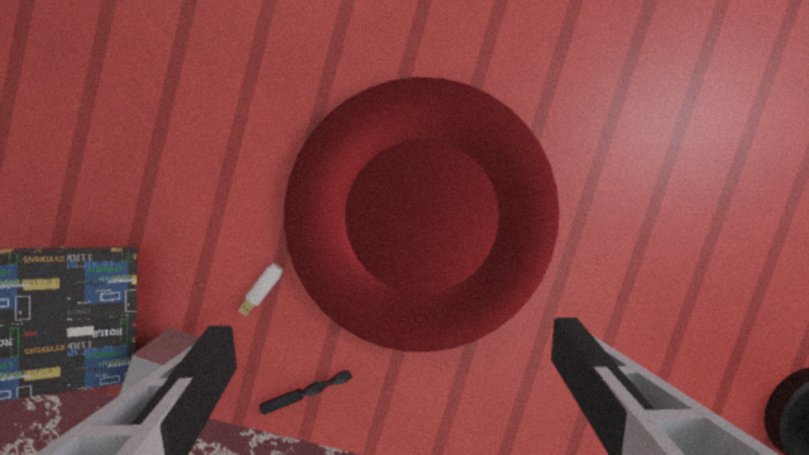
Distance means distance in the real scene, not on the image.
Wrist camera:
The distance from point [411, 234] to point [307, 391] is 158 mm.
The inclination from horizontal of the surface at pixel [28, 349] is 29 degrees.
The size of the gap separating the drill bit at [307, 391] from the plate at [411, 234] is 32 mm.
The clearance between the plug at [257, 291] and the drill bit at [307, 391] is 75 mm.
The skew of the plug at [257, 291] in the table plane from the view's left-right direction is 52 degrees.
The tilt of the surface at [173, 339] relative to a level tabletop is 90 degrees.
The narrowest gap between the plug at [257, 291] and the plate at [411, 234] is 14 mm.
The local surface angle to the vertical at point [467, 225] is 90 degrees.
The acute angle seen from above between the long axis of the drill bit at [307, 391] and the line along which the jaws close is 21 degrees.
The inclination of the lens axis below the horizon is 83 degrees.
